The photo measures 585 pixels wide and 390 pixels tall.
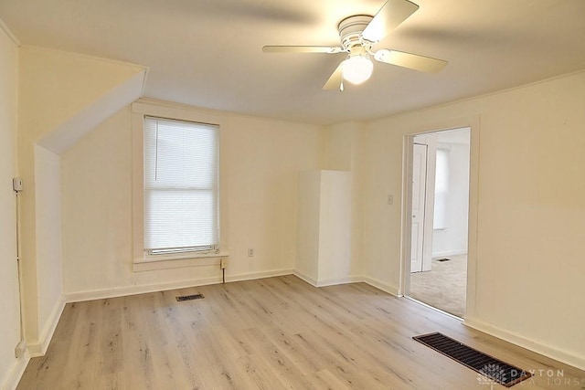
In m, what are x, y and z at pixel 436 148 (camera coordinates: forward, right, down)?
(5.45, 2.43, -0.79)

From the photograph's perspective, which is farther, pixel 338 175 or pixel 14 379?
pixel 338 175

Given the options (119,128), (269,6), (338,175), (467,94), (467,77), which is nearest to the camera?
(269,6)

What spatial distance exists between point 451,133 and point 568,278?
3.54m

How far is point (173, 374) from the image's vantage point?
7.37 feet

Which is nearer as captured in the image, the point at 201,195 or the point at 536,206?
the point at 536,206

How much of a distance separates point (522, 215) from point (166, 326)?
3.32 m

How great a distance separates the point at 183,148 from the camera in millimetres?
4012

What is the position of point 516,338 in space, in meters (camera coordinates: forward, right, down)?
(2.80, 1.94, 1.24)

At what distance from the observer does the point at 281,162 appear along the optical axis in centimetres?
466

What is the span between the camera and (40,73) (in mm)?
2277

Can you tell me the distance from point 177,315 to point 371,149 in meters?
3.12

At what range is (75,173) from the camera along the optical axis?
3459mm

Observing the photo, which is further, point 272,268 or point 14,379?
point 272,268

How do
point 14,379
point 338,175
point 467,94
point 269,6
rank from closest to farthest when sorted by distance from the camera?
point 269,6
point 14,379
point 467,94
point 338,175

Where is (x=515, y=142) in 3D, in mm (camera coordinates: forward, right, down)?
(2832, 1957, -464)

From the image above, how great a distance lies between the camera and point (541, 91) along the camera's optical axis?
266 centimetres

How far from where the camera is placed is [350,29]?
1.76 meters

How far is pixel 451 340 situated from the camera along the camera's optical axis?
2850 millimetres

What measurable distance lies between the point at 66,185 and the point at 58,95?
1.44 m

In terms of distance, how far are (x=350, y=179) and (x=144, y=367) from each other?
317cm

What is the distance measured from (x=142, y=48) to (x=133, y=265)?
2531 mm

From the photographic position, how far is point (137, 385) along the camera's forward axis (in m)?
2.11
